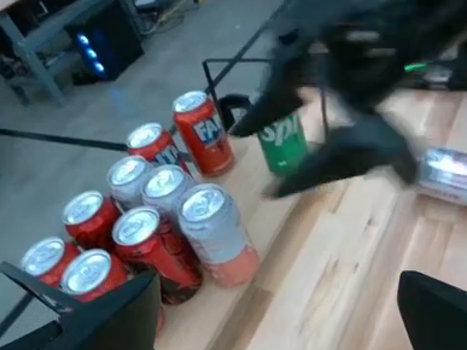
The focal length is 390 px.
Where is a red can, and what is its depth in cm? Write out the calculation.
Pixel: (196, 116)
Opposite edges: (186, 94), (221, 173)
Size in pixels = √((221 − 186)² + (173 − 94)²) = 86 px
Real size ≈ 13.0 cm
Distance from the camera = focal length × real size / size in pixels = 390 × 13.0 / 86 = 59.0 cm
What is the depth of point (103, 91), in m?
3.06
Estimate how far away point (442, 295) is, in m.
0.09
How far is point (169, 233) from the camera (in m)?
0.42
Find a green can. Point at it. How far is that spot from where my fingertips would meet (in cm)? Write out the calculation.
Where the fingertips would meet: pixel (280, 288), depth ≈ 11.0 cm
Green can: pixel (281, 138), depth ≈ 53.3 cm
Ahead = object depth − fingertip depth = 53.3 − 11.0 = 42.3 cm
Right of the fingertips ≈ 4.1 cm
Down from the fingertips ≈ -13.0 cm
Straight-line distance = √(ahead² + right² + down²) = √(42.3² + 4.1² + (-13.0)²) = 44.4 cm
